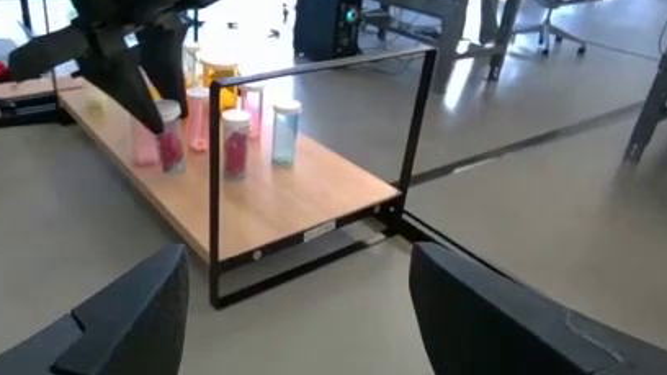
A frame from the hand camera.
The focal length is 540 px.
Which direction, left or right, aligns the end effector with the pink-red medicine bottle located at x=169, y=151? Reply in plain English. Should be left.
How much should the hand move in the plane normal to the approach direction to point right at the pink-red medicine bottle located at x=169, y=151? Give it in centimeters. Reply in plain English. Move the gripper 9.7 cm left and 9.1 cm down.
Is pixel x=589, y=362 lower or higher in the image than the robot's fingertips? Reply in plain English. Pixel x=589, y=362 is lower in the image.
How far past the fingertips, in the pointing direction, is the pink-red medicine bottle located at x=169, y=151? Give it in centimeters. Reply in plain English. The pink-red medicine bottle located at x=169, y=151: 37.5 cm.
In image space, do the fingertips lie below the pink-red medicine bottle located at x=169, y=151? Yes.
